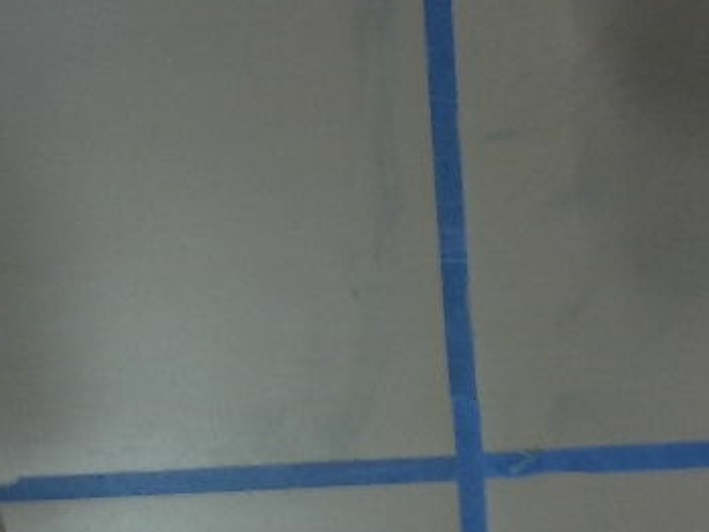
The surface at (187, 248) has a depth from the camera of 0.352 m.
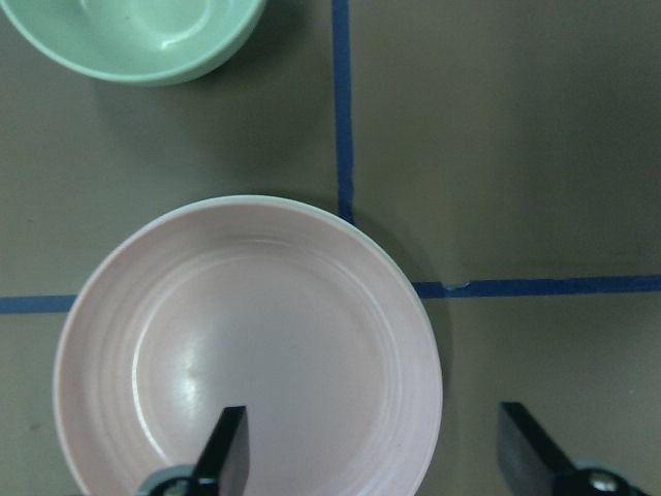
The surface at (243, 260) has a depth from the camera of 0.287 m.
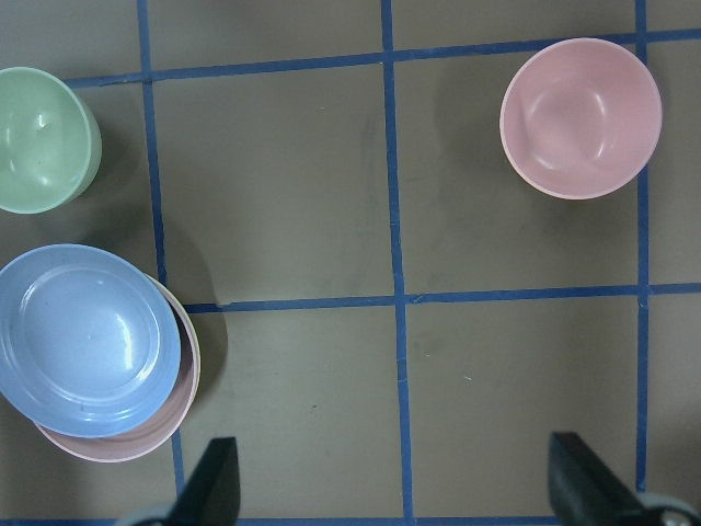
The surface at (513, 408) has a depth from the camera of 0.519 m.
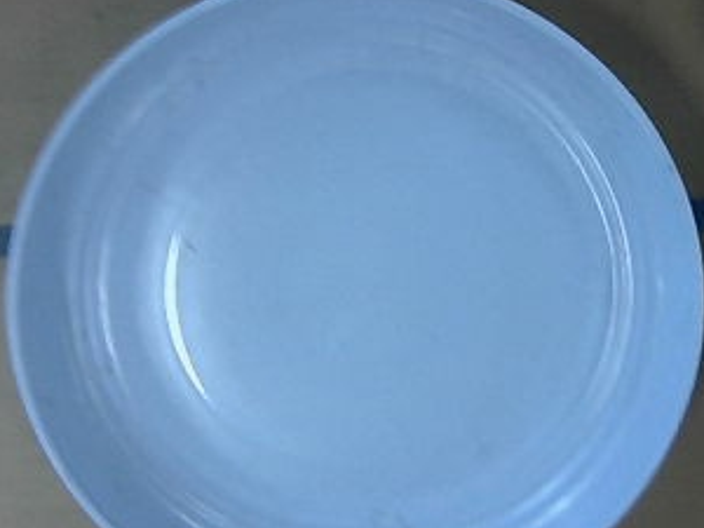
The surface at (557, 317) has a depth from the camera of 0.335 m.
